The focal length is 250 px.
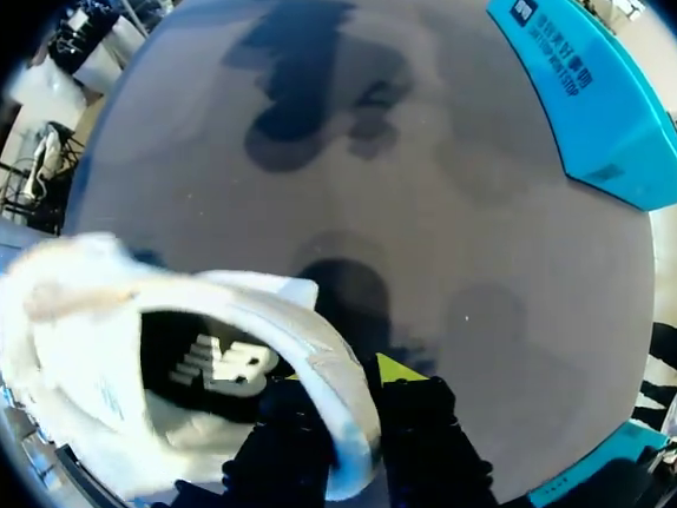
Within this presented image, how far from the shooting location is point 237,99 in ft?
0.61

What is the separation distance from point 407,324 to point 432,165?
121mm

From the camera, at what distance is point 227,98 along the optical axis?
18.7 cm

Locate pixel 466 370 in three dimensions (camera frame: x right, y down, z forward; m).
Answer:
(0.097, 0.089, 0.156)

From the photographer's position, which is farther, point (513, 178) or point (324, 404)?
point (513, 178)

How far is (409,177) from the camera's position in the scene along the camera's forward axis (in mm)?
173

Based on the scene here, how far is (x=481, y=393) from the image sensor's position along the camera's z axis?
0.503 feet

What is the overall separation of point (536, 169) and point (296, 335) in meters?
0.25

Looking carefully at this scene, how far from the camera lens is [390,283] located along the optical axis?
16.5 centimetres

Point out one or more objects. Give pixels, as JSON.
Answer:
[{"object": "shoe", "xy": [143, 363]}]

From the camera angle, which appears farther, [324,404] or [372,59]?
[372,59]

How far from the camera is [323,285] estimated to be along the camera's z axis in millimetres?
166

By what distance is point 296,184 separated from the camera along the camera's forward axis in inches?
6.86

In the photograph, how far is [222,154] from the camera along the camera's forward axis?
0.589 feet

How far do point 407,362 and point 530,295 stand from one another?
12.0 cm

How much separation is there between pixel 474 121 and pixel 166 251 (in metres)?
0.29

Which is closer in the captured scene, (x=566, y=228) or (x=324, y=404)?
(x=324, y=404)

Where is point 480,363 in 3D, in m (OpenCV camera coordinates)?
(0.109, 0.085, 0.156)
